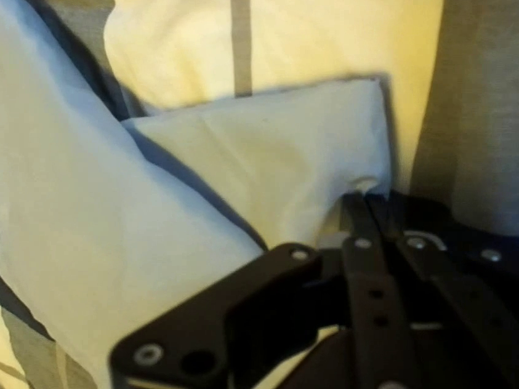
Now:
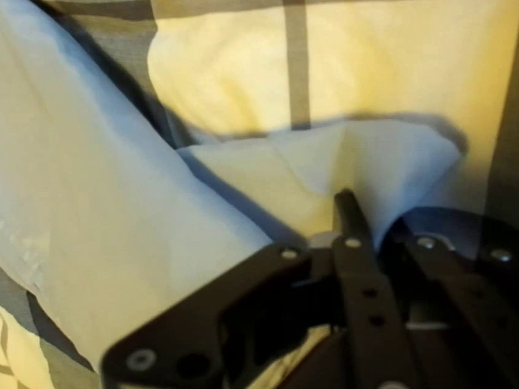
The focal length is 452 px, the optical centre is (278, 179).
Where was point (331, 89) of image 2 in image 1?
[273, 69]
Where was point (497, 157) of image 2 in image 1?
[422, 138]
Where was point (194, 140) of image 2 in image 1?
[145, 113]
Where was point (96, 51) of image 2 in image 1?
[58, 23]
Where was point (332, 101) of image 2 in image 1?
[272, 79]
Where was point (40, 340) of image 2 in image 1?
[1, 309]
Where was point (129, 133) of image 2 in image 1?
[82, 105]
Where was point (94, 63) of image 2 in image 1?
[55, 35]
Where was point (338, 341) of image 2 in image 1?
on the gripper
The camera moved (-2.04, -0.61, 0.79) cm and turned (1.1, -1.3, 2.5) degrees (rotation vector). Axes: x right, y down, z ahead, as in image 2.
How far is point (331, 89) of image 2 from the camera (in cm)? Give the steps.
In image 1: (273, 69)
Lens distortion: small
Without the rotation = (273, 69) rotated by (-1.1, 1.3, -2.5) degrees = (279, 78)
Parallax in x = 279 − 331 = -52 px
Pixels from centre = 279 − 278 = 1 px
Depth = (focal length × move right − pixels from centre × move ahead) ÷ parallax = (452 × (-2.04) − 1 × 0.79) ÷ (-52) = (-922.08 − 0.79) ÷ (-52) = -922.87 ÷ (-52) = 17.7 cm
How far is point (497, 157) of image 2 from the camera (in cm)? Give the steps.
In image 1: (422, 138)
Lens distortion: small
Without the rotation = (422, 138) rotated by (-1.1, 1.3, -2.5) degrees = (431, 140)
Parallax in x = 431 − 497 = -66 px
Pixels from centre = 431 − 278 = 153 px
Depth = (focal length × move right − pixels from centre × move ahead) ÷ parallax = (452 × (-2.04) − 153 × 0.79) ÷ (-66) = (-922.08 − 120.87) ÷ (-66) = -1042.95 ÷ (-66) = 15.8 cm
